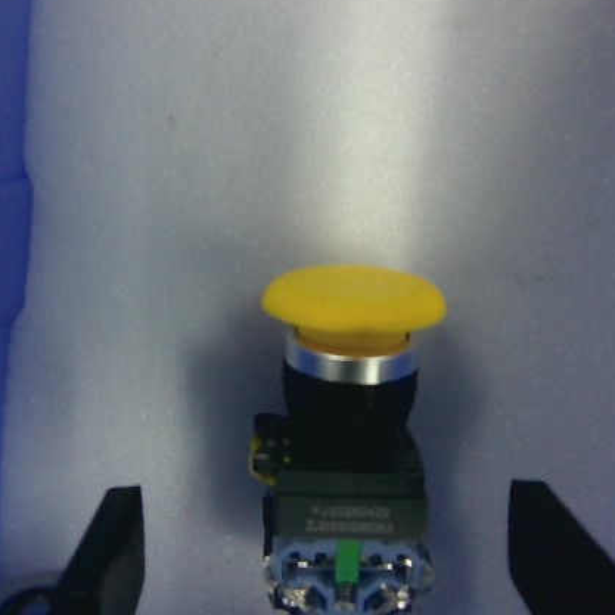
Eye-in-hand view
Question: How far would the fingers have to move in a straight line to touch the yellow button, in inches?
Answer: ~2.0 in

